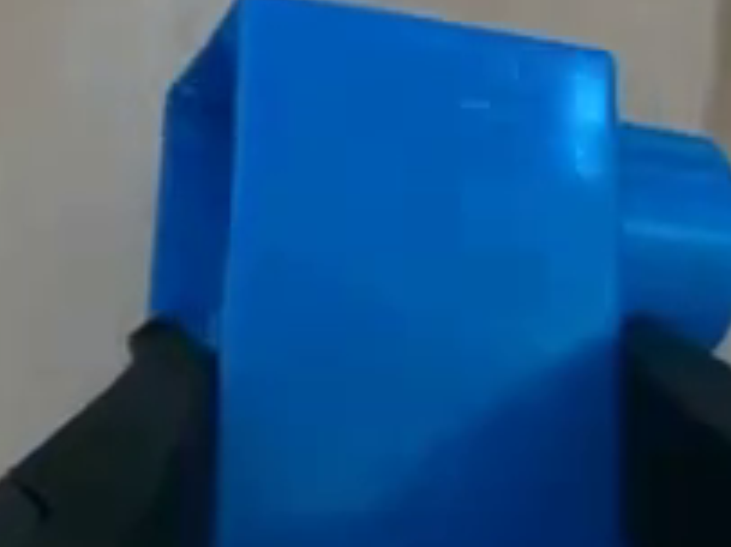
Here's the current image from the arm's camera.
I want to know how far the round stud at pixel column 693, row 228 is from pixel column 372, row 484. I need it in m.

0.043 meters

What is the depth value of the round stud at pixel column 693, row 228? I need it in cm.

11.5 centimeters

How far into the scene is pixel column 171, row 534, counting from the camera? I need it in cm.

7.9 centimeters

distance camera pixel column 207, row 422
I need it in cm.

9.1 centimeters

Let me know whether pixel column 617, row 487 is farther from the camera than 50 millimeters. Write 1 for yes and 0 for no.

1

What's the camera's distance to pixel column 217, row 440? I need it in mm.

91 millimeters

